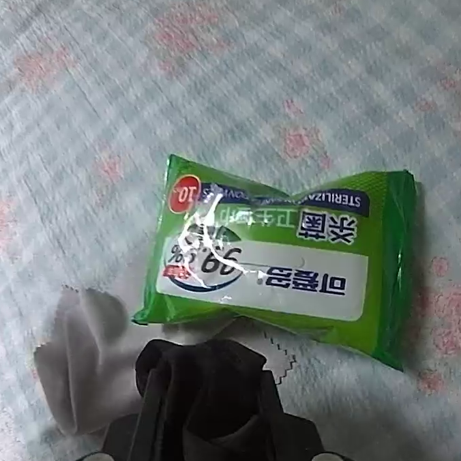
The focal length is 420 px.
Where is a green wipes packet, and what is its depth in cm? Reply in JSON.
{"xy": [318, 263], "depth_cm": 14.0}
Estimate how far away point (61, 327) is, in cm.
21.4
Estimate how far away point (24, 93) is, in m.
0.255
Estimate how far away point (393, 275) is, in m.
0.142
